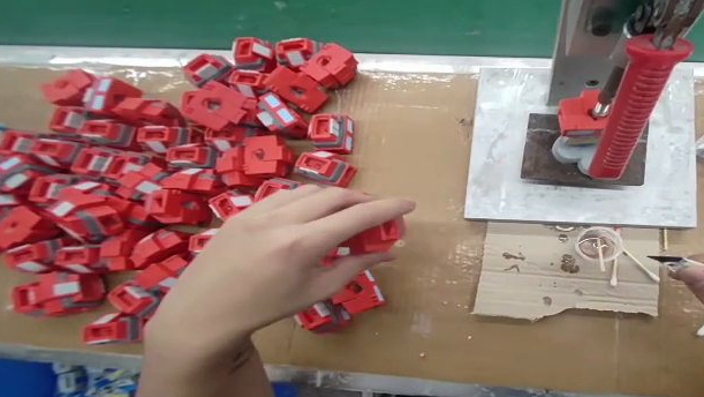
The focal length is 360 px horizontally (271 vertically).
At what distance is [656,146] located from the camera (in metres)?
0.253

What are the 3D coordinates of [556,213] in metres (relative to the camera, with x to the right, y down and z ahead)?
(0.167, 0.013, 0.270)

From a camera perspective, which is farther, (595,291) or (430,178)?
(430,178)

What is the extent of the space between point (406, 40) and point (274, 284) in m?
0.362

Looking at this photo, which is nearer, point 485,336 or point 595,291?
point 595,291

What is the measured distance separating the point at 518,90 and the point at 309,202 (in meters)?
0.242

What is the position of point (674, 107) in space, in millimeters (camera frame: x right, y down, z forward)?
(275, -114, 256)

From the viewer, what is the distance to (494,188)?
30.2 centimetres

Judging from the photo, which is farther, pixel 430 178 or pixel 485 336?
pixel 430 178

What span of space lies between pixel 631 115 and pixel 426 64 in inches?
11.50

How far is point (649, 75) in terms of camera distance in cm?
11.8

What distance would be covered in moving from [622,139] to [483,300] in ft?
0.692

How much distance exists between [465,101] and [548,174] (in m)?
0.143

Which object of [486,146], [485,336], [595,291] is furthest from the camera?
[486,146]

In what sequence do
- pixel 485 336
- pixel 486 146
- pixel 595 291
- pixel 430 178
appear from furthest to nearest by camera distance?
1. pixel 430 178
2. pixel 486 146
3. pixel 485 336
4. pixel 595 291

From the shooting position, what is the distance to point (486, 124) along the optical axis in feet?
1.073

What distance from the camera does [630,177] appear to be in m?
0.230

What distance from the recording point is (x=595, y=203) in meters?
0.260

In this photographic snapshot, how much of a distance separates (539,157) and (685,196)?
0.441ft

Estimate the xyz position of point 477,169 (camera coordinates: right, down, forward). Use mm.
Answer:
(109, -37, 316)

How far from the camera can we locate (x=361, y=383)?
320 millimetres

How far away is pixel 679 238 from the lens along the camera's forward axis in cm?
23.7

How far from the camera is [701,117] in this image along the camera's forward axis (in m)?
0.258
